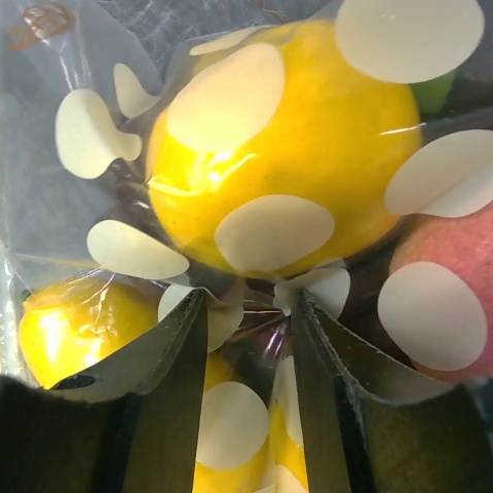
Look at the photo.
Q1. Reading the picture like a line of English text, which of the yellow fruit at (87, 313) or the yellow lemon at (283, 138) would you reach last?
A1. the yellow lemon

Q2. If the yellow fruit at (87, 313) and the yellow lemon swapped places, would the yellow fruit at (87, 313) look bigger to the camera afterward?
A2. yes

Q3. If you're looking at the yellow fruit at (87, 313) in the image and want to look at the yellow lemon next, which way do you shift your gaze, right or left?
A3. right

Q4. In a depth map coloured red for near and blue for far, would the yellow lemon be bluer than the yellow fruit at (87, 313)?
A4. no

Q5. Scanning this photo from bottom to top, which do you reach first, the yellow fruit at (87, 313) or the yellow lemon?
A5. the yellow fruit

